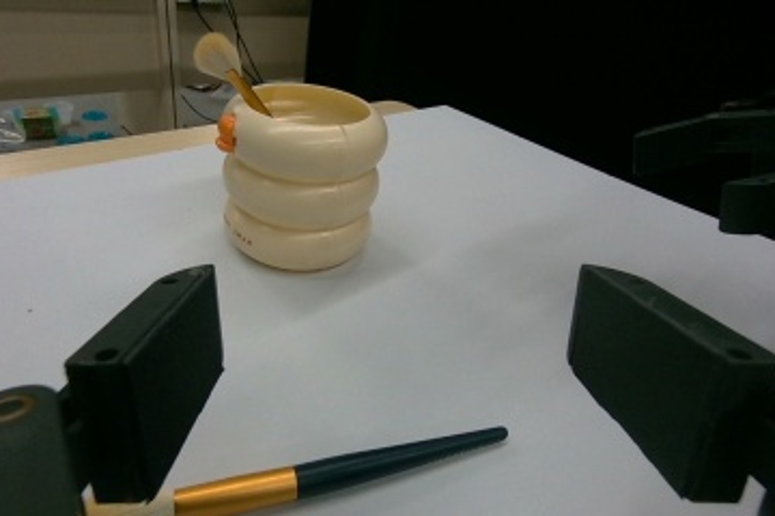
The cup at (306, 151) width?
9.4 cm
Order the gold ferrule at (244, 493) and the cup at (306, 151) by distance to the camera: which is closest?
The gold ferrule
